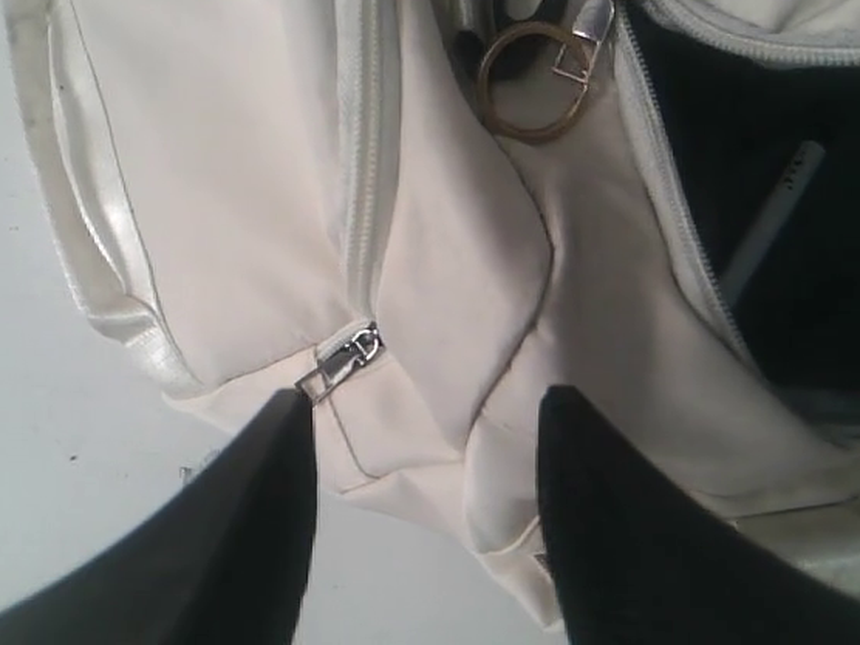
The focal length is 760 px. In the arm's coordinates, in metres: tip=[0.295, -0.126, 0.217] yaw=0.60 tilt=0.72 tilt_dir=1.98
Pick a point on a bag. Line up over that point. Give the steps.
Bag: pixel (288, 204)
Spot straight below the gripper: (346, 480)
Offset right in the picture: about -0.025 m
Offset up in the picture: about 0.091 m
Picture right, in the arm's axes = (cos(yaw), sin(yaw)) = (cos(0.60), sin(0.60)) = (0.825, 0.565)
Picture up, in the arm's axes = (-sin(yaw), cos(yaw)) = (-0.565, 0.825)
Move = offset right * picture right + offset up * picture up = -0.025 * (0.825, 0.565) + 0.091 * (-0.565, 0.825) = (-0.072, 0.061) m
Target = tip + move = (0.295, -0.126) + (-0.072, 0.061) = (0.223, -0.065) m
Distance to move = sqrt((-0.072)^2 + 0.061^2) = 0.094 m
Lined up before moving (within 0.02 m)? 0.094 >= 0.02, so no
